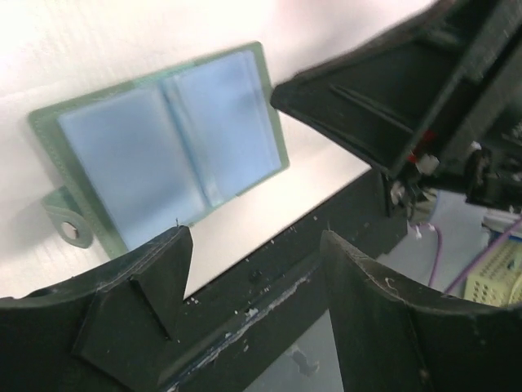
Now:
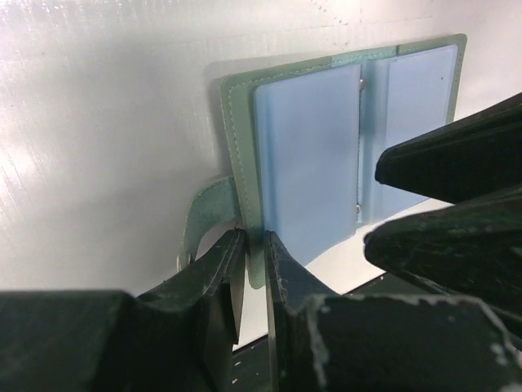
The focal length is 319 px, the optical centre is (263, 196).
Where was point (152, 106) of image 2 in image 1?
[12, 139]
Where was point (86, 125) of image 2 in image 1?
out of view
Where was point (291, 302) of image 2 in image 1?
on the gripper
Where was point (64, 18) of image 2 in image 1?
out of view
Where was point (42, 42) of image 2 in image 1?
out of view
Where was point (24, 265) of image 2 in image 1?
out of view
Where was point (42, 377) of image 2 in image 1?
on the gripper
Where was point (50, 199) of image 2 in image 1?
out of view
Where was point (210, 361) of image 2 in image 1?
on the gripper
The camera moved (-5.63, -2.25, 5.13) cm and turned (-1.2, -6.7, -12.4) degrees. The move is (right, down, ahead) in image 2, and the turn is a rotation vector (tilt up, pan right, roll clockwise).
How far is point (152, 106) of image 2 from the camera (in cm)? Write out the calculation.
In image 1: (12, 139)
Lens distortion: small
Corrected for the turn = (12, 139) rotated by (1.2, 6.7, 12.4) degrees = (83, 92)
Disparity in x = 83 - 152 = -69 px
Pixels from centre = 83 - 263 = -180 px
Depth = (focal length * move right - pixels from centre * move ahead) / disparity = (319 * (-5.63) - (-180) * 5.13) / (-69) = (-1795.97 - (-923.4)) / (-69) = -872.57 / (-69) = 12.6 cm
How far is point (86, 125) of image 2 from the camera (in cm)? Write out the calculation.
In image 1: out of view, so can't triangulate
Depth by eye ~ 11.5 cm
